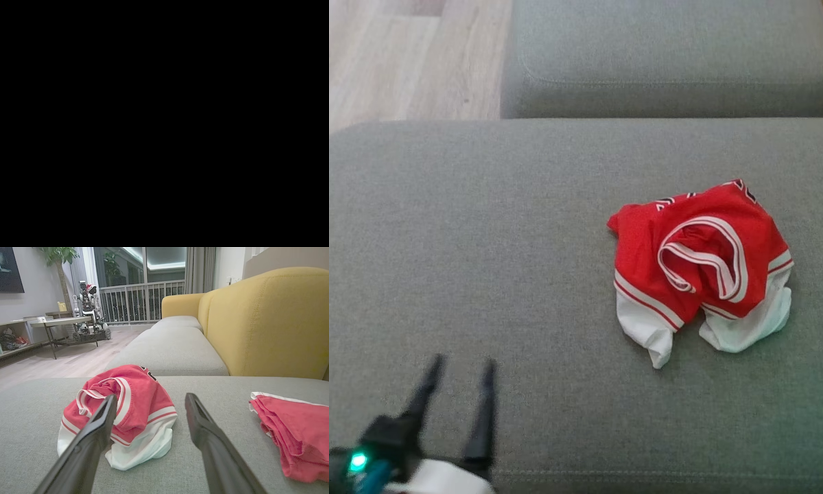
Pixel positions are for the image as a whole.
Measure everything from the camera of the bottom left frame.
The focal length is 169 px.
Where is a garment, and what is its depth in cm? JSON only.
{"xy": [124, 412], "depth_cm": 23.8}
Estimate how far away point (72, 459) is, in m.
0.064
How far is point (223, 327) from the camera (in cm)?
88.3
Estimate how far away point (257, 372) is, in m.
0.629
